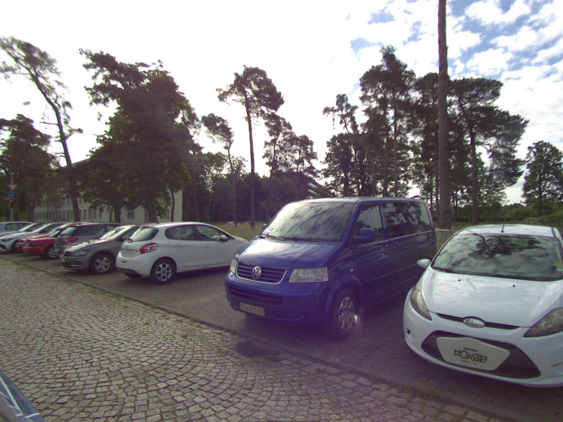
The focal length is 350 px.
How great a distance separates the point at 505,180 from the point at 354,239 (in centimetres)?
4320

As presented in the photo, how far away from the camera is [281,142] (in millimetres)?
69728

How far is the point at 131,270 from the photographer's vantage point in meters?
8.36

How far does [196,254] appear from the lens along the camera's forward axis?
9.21 m

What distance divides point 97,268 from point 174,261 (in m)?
3.03

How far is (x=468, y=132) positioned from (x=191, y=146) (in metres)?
36.7

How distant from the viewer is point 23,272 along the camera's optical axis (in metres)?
11.7

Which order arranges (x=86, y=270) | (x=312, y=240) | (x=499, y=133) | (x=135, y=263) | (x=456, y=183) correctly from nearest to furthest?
(x=312, y=240) < (x=135, y=263) < (x=86, y=270) < (x=499, y=133) < (x=456, y=183)

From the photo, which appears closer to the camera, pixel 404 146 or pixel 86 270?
pixel 86 270

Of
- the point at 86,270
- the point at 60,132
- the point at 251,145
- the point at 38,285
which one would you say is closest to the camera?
the point at 38,285

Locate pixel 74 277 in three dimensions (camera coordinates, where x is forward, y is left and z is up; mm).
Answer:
(10196, 5999, -1883)

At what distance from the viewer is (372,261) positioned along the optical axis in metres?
5.03

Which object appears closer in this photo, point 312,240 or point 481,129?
point 312,240

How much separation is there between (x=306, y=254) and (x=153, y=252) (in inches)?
204

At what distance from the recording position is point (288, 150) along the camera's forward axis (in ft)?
217

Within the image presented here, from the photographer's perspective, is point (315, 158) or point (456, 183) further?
point (315, 158)

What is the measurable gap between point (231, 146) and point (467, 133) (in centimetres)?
3574

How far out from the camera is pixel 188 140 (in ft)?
96.5

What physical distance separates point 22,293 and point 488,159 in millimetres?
50592

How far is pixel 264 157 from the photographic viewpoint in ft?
229

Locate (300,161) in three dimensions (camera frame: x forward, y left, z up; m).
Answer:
(66.05, -3.61, 8.98)

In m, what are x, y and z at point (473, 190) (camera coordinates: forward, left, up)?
(43.05, -23.62, 2.50)

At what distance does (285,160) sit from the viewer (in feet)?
219
